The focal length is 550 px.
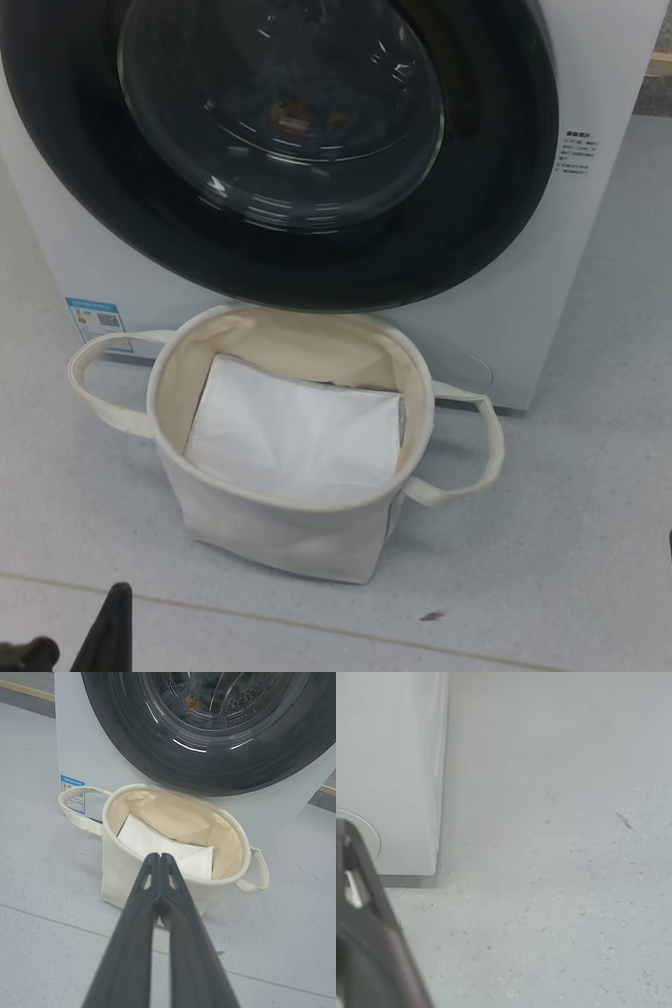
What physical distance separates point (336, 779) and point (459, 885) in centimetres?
20.9

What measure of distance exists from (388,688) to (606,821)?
1.237ft

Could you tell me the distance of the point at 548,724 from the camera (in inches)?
34.45

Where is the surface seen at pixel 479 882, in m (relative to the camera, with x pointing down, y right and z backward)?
(0.049, -0.030, -0.667)

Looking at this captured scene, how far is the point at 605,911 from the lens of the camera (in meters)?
0.65

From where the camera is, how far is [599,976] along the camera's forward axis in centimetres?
59.8

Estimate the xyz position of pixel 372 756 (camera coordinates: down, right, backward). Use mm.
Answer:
(-75, -117, -496)

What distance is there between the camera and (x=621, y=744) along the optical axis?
844mm

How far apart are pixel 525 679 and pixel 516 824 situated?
1.112ft

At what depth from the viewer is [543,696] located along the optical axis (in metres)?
0.93

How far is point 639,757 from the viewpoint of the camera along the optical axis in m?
0.83

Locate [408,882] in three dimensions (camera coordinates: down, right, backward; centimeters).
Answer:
(5.2, -10.9, -65.2)

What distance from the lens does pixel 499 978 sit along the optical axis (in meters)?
0.58

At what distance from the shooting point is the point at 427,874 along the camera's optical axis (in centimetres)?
62.5

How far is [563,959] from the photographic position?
1.988 ft
